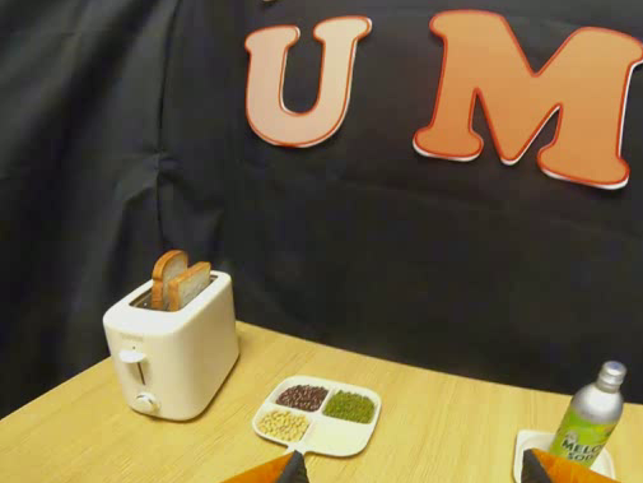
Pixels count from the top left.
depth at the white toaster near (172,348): 19.3 inches
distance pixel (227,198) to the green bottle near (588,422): 34.2 inches
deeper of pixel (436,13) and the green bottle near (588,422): Pixel (436,13)
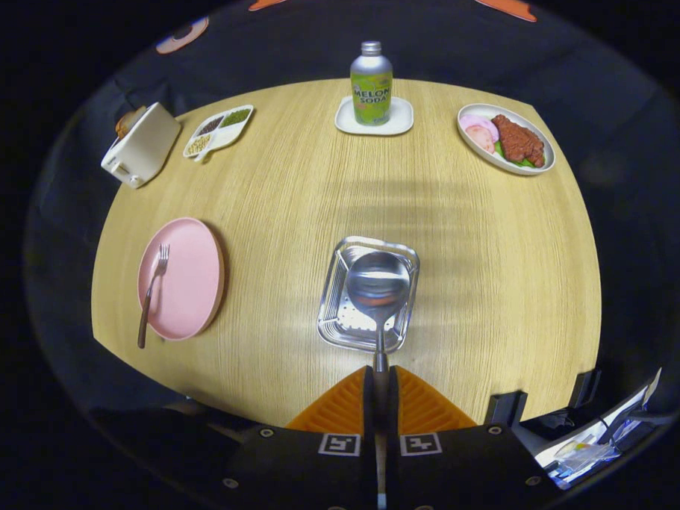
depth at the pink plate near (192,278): 13.2 inches
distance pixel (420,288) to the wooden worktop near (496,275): 4.1 inches
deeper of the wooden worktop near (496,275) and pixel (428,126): Pixel (428,126)
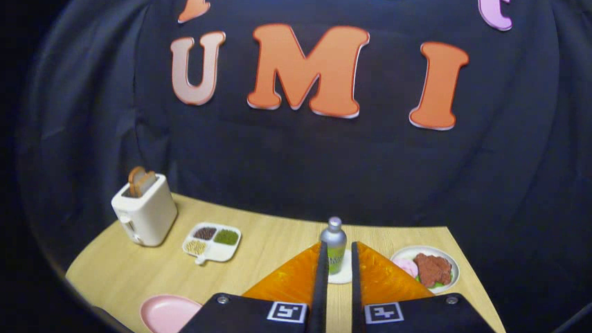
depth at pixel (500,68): 16.8 inches
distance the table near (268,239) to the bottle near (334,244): 10.8 inches
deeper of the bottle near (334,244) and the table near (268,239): The table
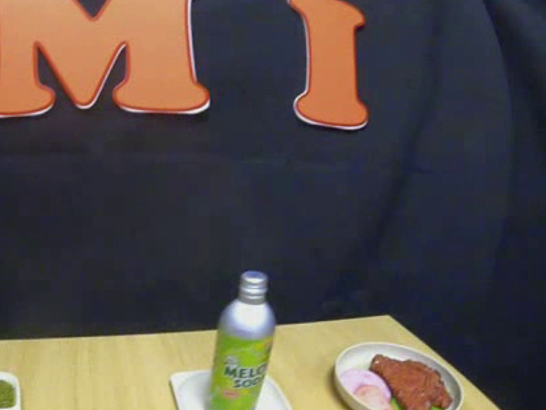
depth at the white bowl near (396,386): 21.3 inches
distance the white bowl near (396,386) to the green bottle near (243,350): 10.3 inches
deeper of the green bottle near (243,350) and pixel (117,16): Pixel (117,16)
